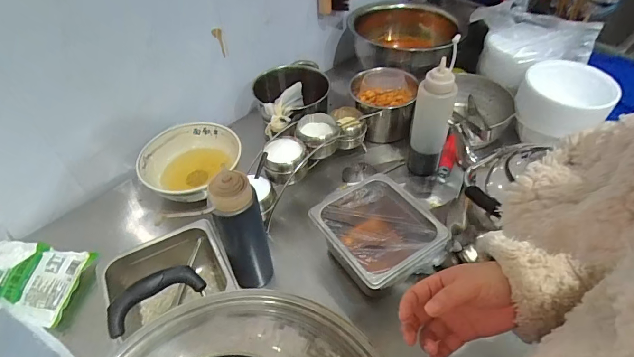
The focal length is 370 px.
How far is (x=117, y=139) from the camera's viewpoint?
1064 mm

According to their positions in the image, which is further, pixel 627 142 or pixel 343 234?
pixel 343 234

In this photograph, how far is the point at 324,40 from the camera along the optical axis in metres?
1.10

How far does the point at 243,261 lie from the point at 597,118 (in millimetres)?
724

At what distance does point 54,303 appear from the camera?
60.7 cm

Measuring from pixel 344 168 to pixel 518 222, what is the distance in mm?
593

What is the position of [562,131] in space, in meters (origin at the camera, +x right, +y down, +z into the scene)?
(0.501, -0.096, 0.755)

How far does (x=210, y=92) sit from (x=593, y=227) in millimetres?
988

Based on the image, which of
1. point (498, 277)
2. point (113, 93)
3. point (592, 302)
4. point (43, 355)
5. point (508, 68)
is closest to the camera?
point (592, 302)

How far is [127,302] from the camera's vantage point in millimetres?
378

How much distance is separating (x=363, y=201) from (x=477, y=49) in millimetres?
593

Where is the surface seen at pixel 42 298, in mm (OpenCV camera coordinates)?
(-450, 198, 608)

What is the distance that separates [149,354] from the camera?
0.35m

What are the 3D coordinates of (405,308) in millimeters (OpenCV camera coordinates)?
(83, 122, 348)

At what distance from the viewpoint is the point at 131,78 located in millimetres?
967

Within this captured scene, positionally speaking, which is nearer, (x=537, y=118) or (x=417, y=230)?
(x=417, y=230)

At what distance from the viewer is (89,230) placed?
977 millimetres

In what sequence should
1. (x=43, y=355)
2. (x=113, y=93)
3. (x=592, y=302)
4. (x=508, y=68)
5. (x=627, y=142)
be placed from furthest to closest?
(x=113, y=93), (x=508, y=68), (x=43, y=355), (x=592, y=302), (x=627, y=142)

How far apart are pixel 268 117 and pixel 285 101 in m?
0.06

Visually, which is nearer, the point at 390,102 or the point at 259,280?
the point at 259,280

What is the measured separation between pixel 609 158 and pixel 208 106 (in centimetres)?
100.2

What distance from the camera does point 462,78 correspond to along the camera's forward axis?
89.4 cm

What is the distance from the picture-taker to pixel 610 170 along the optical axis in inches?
7.97
